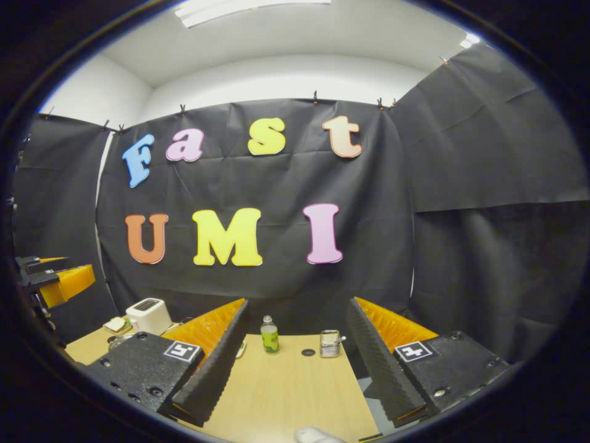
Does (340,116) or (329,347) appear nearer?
(329,347)

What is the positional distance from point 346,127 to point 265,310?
1.172 meters

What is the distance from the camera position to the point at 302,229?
35.90 inches

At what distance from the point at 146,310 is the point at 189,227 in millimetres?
519

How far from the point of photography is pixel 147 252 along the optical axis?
32.93 inches

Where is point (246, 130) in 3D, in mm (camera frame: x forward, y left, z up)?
(973, 270, 574)

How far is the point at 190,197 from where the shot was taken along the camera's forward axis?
912 millimetres

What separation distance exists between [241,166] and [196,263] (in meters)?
0.599

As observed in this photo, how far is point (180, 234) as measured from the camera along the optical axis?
880mm

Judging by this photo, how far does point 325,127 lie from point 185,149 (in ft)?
2.594

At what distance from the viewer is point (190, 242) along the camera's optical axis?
0.895m

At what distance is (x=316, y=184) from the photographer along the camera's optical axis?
93.4 centimetres

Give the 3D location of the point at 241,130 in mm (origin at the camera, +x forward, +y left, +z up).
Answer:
(973, 299, 577)

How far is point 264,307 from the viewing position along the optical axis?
2.863 ft

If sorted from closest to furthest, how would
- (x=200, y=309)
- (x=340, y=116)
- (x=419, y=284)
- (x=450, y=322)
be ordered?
(x=450, y=322) → (x=419, y=284) → (x=200, y=309) → (x=340, y=116)

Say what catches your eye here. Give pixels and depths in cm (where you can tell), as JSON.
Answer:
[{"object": "white toaster", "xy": [149, 315], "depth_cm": 57.4}, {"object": "green bottle", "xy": [270, 338], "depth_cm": 58.7}, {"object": "plate", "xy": [116, 324]}, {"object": "small metal cup", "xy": [330, 343], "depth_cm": 59.0}]

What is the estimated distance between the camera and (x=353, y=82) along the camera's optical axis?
1007 mm

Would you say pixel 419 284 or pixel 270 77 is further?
pixel 270 77
